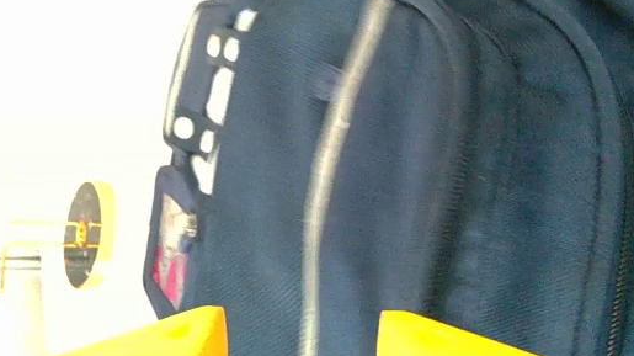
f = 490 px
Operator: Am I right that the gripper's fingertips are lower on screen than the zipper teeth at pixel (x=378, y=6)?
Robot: yes
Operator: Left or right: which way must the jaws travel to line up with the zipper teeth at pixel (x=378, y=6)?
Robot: right
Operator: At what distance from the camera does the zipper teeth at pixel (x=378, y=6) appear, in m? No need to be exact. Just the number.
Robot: 0.18
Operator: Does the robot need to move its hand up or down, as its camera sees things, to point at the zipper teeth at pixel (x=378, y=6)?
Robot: up
